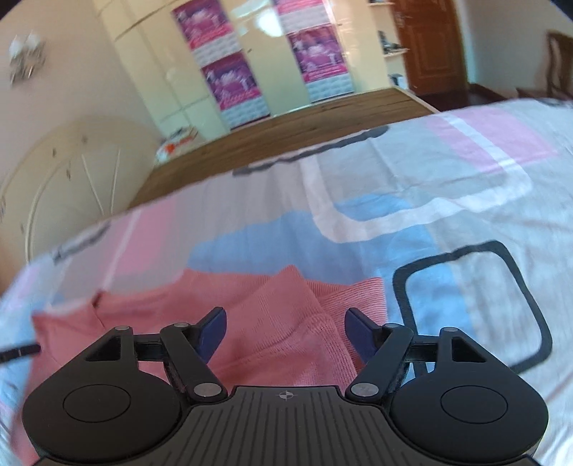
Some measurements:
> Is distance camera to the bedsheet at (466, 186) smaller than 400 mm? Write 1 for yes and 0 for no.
1
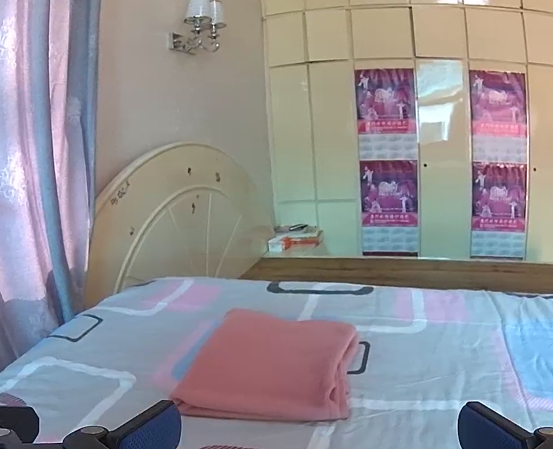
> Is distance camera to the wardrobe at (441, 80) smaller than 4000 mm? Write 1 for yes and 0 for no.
1
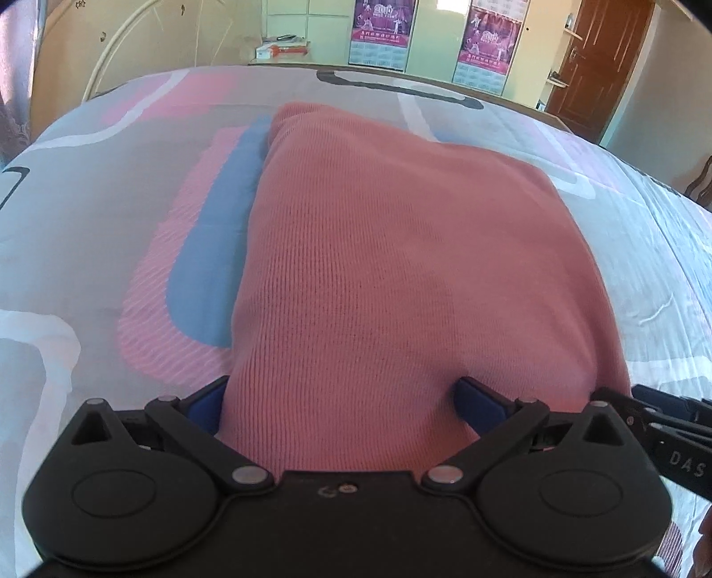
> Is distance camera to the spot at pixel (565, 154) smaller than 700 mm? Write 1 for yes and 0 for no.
1
